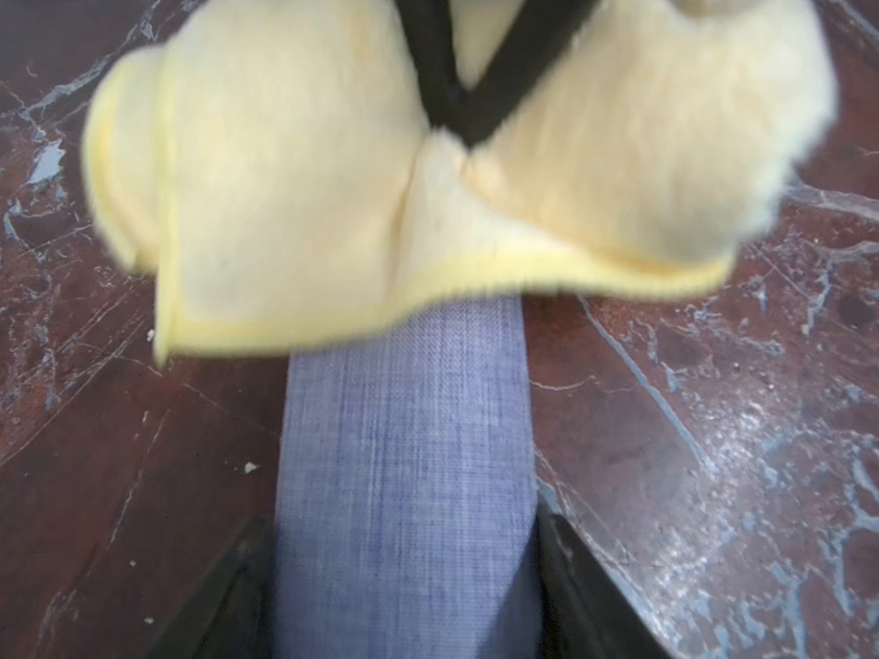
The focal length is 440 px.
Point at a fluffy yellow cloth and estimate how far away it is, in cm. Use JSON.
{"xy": [276, 184], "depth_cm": 10.8}
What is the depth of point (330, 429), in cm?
9.2
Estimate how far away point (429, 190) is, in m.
0.102
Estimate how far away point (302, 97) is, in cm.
10.3
